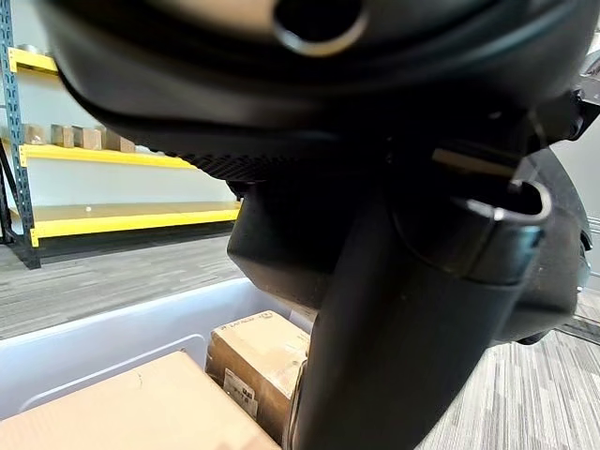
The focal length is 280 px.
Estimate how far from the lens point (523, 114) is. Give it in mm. 51
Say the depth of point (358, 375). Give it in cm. 6.2
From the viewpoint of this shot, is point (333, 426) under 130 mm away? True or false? True.
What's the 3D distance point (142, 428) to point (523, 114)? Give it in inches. 17.0
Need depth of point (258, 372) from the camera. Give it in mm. 397
